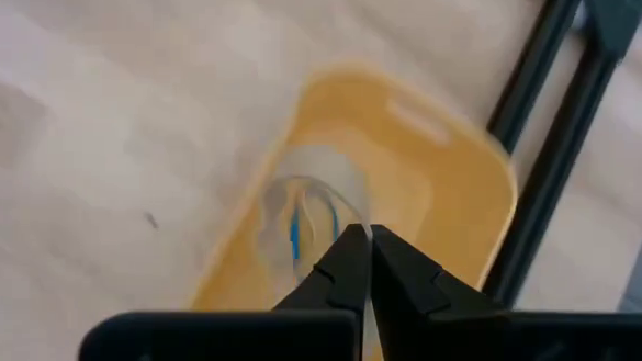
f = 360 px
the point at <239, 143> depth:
249mm
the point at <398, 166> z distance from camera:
266mm
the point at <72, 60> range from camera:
232mm
